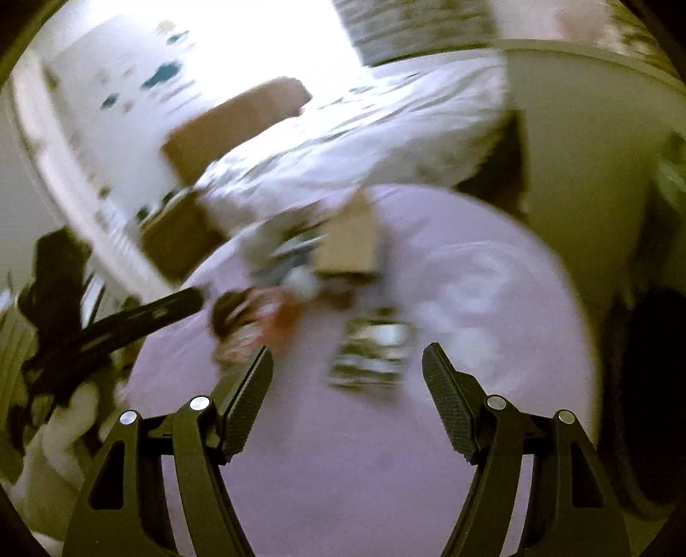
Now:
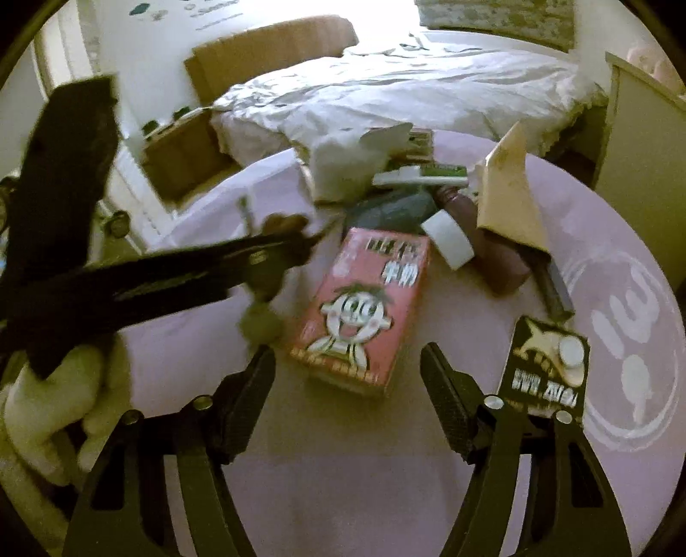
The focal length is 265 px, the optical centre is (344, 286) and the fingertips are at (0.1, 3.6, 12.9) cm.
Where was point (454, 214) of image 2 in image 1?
[309, 265]
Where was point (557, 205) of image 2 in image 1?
[412, 227]
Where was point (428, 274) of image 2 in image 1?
[296, 308]
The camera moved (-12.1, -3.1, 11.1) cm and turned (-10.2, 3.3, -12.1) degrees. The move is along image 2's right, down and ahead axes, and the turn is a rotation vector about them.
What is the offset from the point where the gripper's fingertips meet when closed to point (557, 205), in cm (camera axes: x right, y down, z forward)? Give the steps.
In image 1: (412, 227)
Lens distortion: too large to triangulate
Depth by eye ≈ 18.2 cm
Right of the camera ≈ 20.2 cm
Down from the camera ≈ -7.7 cm
From the fingertips = (right, down, depth) − fingertips = (20.2, -7.7, 18.2) − (0.1, 3.6, 12.9) = (20.1, -11.3, 5.3) cm
Between the fingers? no
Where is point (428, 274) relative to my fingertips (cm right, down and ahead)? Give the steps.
In image 1: (296, 308)
Lens distortion: small
Without the rotation = (296, 308) rotated by (10.2, -3.3, 12.1) degrees = (281, 249)
Shift in x = 281 − 428 = -147 px
Pixels from centre = 281 − 344 = -63 px
Depth = (focal length × move right − pixels from centre × move ahead) ÷ shift = (265 × (-12.1) − (-63) × 11.1) ÷ (-147) = (-3206.5 − (-699.3)) ÷ (-147) = -2507.2 ÷ (-147) = 17.1 cm
Right of the camera ≈ 5.6 cm
Down from the camera ≈ -0.8 cm
From the fingertips = (right, down, depth) − fingertips = (5.6, -0.8, 17.1) − (0.1, 3.6, 12.9) = (5.5, -4.4, 4.2) cm
Between the fingers? no
